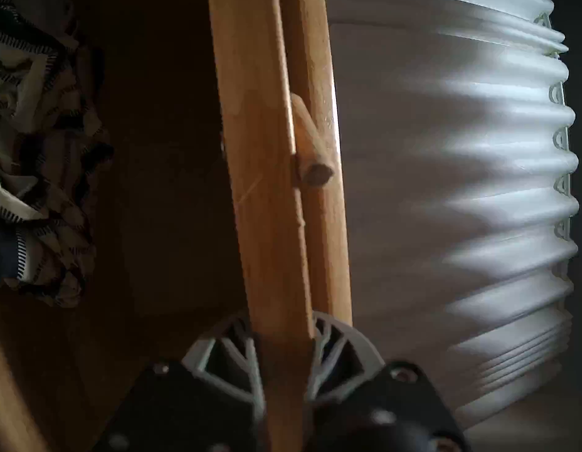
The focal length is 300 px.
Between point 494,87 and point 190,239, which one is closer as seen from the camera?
point 190,239

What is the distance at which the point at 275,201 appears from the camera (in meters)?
0.09

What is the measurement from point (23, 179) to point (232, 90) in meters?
0.13

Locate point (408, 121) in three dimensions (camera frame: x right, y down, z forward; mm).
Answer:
(444, -392, 1100)

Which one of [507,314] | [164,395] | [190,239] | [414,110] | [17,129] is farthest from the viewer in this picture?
[507,314]

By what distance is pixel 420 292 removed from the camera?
3.943 feet

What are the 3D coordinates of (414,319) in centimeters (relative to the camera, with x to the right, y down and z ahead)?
(51.4, 38.9, 121.8)

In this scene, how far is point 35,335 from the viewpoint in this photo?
0.18 metres

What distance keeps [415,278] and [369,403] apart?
48.85 inches

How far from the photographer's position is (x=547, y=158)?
132.9 centimetres

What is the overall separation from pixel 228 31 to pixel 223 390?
0.10 meters

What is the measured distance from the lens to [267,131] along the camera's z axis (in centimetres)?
8.7

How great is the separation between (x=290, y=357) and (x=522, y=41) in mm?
1771

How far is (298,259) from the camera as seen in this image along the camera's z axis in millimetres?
95

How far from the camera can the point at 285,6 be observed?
13.5 centimetres

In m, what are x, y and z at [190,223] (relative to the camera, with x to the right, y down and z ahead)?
(-0.134, -0.004, 0.394)

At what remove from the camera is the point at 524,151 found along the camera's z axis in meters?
1.29

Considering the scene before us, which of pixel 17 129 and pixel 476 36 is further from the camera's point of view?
pixel 476 36

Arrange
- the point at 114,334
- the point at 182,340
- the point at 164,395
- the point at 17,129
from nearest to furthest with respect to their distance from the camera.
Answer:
the point at 164,395
the point at 17,129
the point at 114,334
the point at 182,340

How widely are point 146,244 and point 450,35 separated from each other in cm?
134.9

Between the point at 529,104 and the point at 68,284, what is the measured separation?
177.6cm

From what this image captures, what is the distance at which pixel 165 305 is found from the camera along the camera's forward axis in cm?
41.2

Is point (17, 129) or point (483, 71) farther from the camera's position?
point (483, 71)
